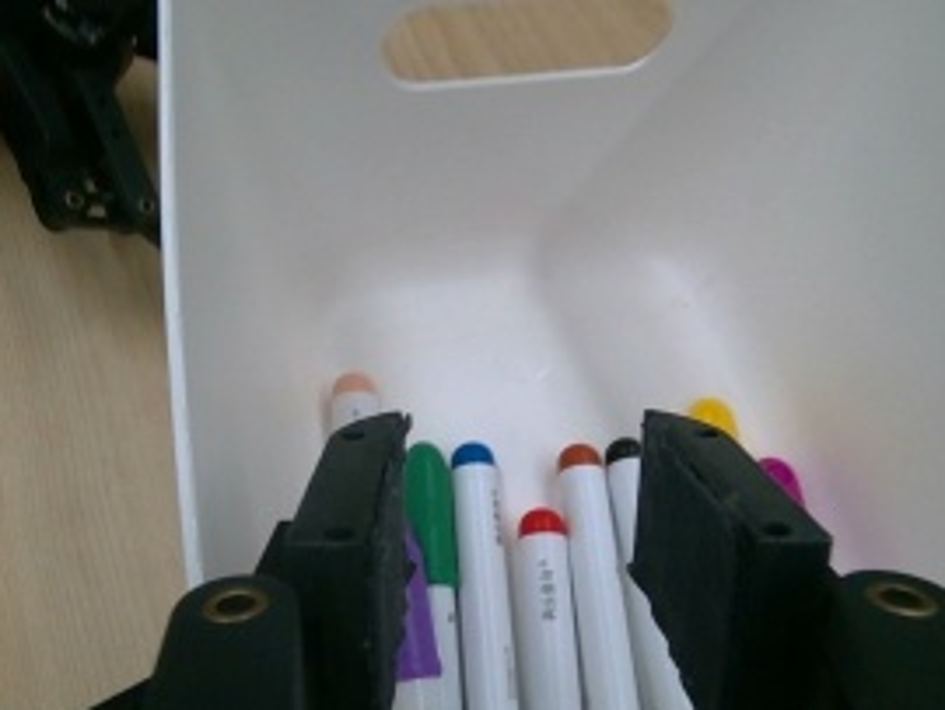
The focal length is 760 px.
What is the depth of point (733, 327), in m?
0.28
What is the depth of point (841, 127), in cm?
21.5
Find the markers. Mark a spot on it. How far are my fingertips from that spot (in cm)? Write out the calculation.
Where the fingertips would meet: pixel (521, 464), depth ≈ 11.2 cm
Markers: pixel (544, 645), depth ≈ 21.7 cm
Forward = object depth − fingertip depth = 21.7 − 11.2 = 10.5 cm
Right of the fingertips ≈ 1.5 cm
Down from the fingertips ≈ 5.8 cm
Distance = √(forward² + right² + down²) = √(10.5² + 1.5² + 5.8²) = 12.1 cm
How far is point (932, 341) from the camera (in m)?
0.20
